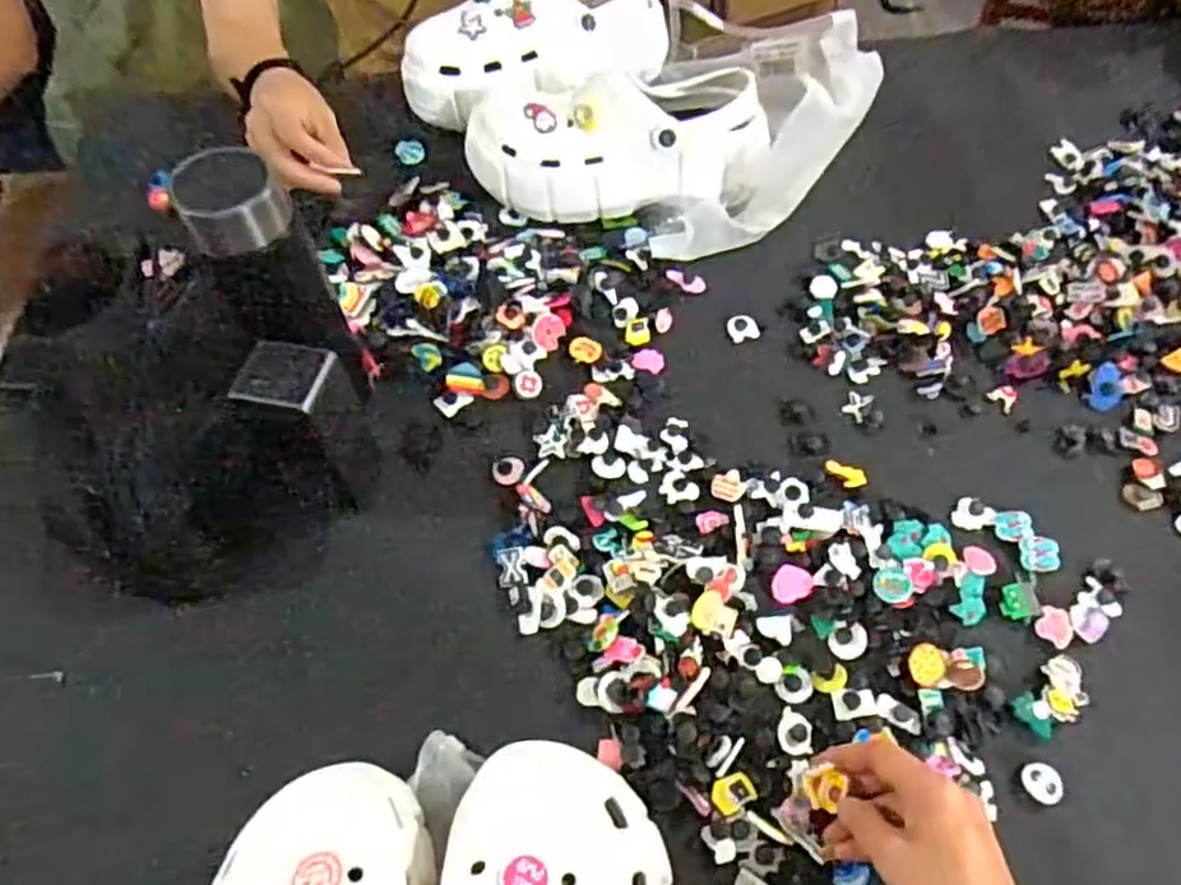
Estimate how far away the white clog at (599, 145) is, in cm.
72.6
